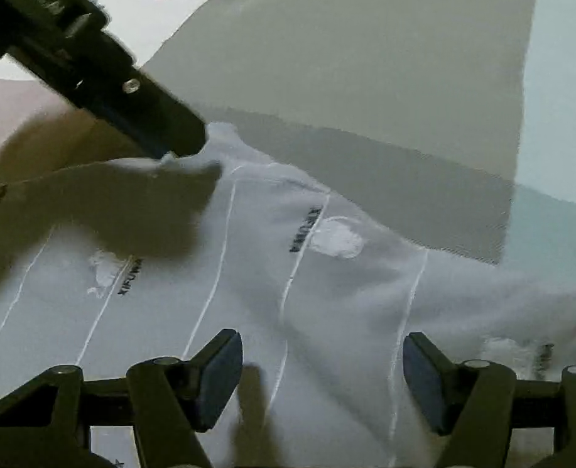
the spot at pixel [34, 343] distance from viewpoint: 194 millimeters
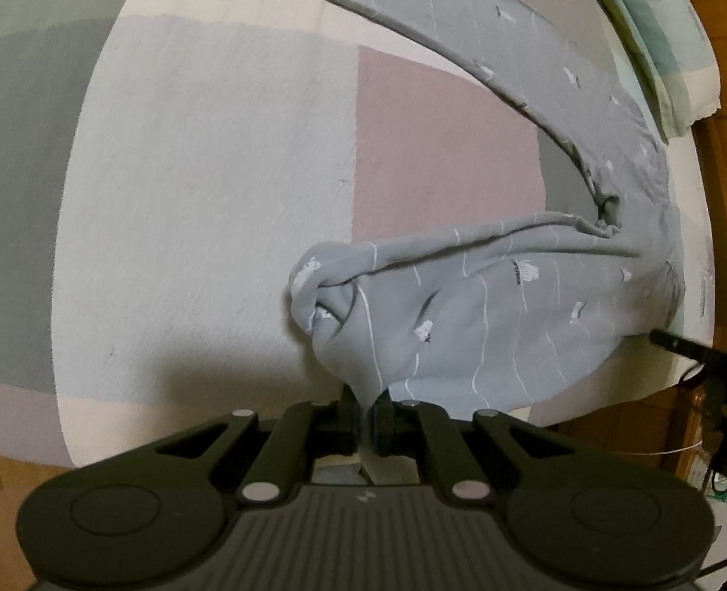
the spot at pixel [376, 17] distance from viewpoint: 196 millimeters
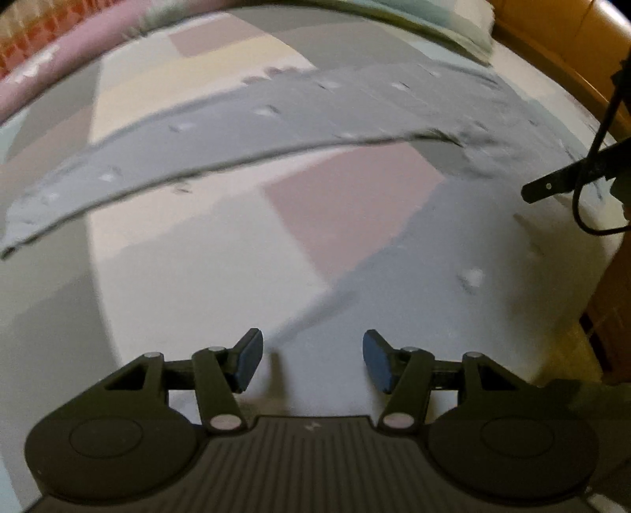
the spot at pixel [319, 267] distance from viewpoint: 227 millimeters
